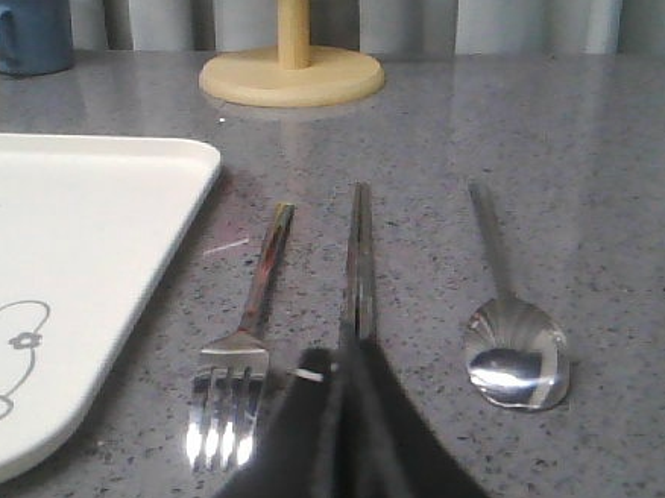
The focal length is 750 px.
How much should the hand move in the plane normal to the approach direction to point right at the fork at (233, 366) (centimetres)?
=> You'd move 3.7 cm to the left and 7.1 cm down.
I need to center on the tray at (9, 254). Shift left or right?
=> Left, no doubt.
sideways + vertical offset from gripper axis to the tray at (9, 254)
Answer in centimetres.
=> In the tool frame, pointing the fingers straight at the tray at (9, 254) calls for a shift of 14.9 cm to the left and 7.2 cm down.
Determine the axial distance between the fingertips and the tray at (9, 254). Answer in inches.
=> The tray at (9, 254): 8.3 in.
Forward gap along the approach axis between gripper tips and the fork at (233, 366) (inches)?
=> 4.6 in along the approach axis.
